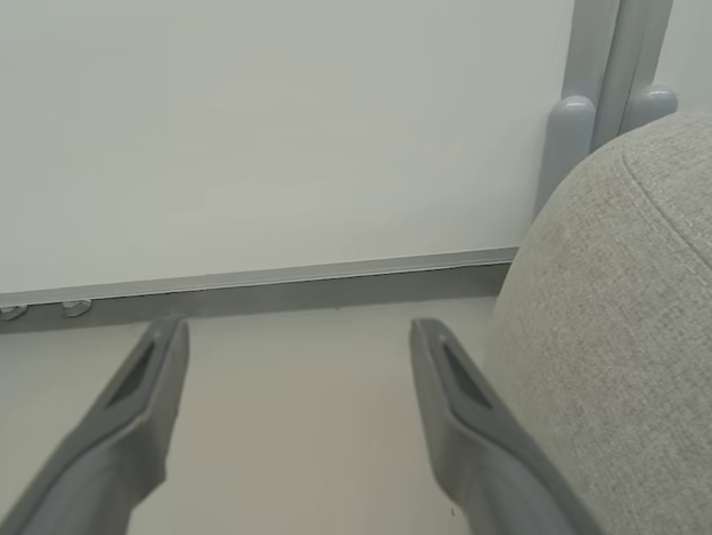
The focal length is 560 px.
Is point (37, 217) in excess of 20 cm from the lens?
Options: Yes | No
Yes

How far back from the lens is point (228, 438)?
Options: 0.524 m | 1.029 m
0.524 m

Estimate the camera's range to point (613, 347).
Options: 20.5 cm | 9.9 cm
20.5 cm

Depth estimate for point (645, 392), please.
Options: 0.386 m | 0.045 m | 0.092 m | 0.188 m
0.188 m

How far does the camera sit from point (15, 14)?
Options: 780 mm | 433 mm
433 mm

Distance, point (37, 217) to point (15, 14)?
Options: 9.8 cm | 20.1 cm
20.1 cm

